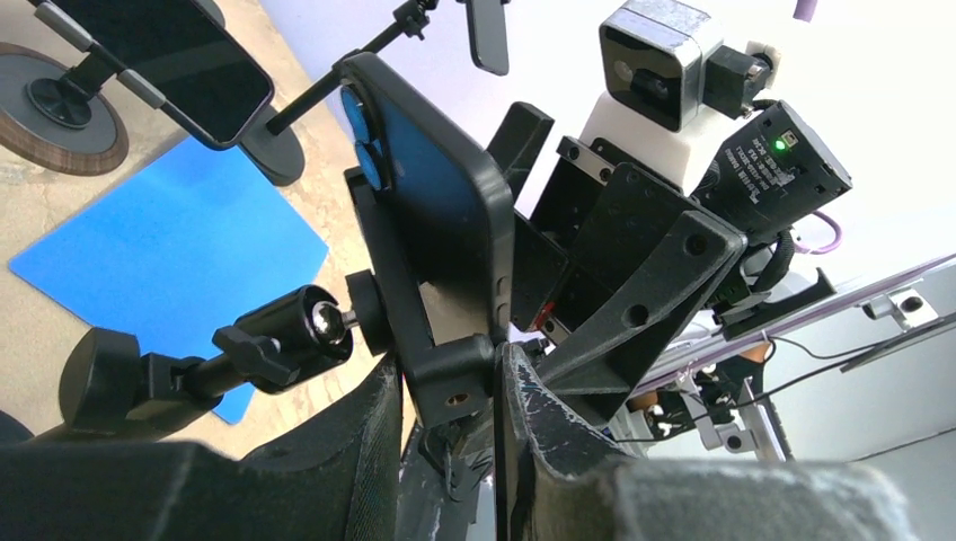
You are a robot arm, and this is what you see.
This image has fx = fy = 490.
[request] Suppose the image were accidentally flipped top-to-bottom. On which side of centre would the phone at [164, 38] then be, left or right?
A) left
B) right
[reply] A) left
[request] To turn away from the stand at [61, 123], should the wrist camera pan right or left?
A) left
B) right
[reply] B) right
